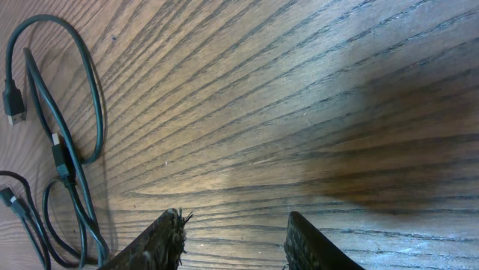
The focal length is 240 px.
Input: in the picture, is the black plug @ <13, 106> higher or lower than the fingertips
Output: higher
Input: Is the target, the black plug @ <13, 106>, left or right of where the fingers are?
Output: left
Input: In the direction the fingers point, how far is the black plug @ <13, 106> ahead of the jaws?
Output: 15.2 centimeters
